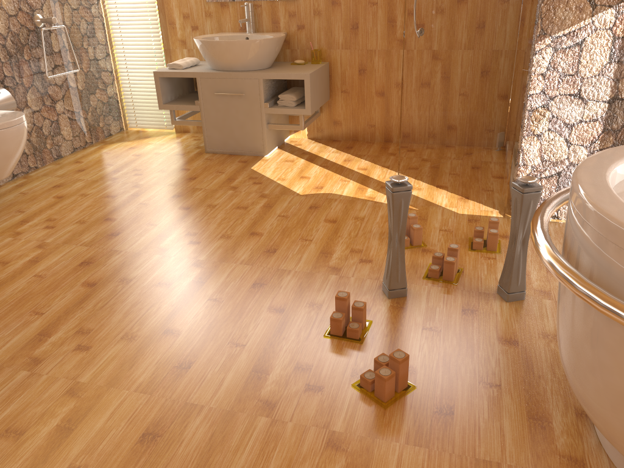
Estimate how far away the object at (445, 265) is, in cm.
222.3
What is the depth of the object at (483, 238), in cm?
244.0
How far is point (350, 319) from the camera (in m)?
1.830
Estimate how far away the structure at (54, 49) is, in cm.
360.2
